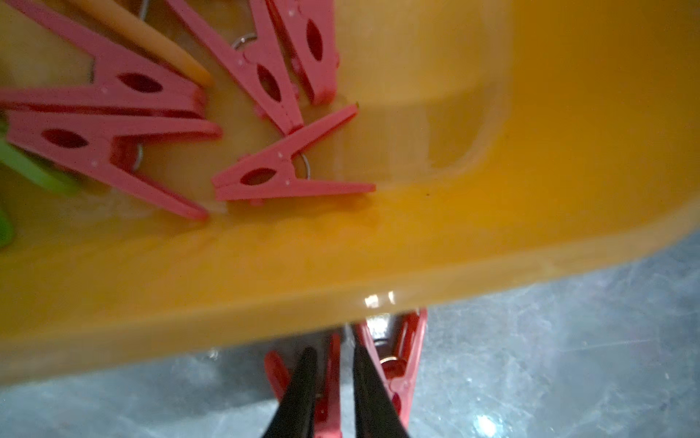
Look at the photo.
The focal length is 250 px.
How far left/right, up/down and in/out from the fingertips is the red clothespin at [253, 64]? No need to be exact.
The fingertips need to go 3 cm left, 9 cm up and 3 cm forward.
